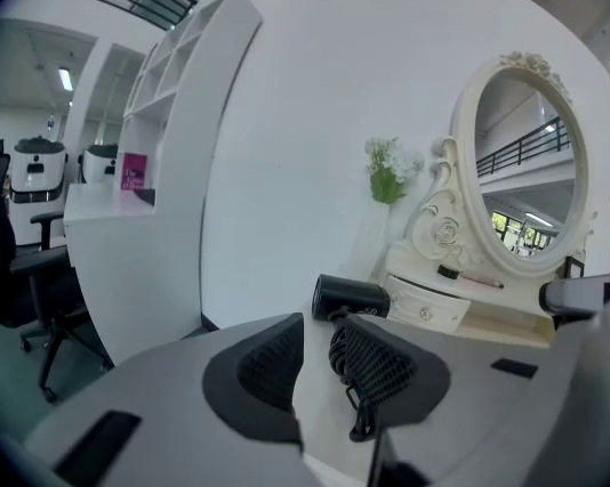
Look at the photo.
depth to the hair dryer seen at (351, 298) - 243 millimeters
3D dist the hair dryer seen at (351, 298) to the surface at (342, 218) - 306 millimeters
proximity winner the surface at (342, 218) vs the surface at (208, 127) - the surface at (342, 218)
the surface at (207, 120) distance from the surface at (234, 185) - 357 millimeters
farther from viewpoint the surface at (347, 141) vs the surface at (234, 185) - the surface at (234, 185)
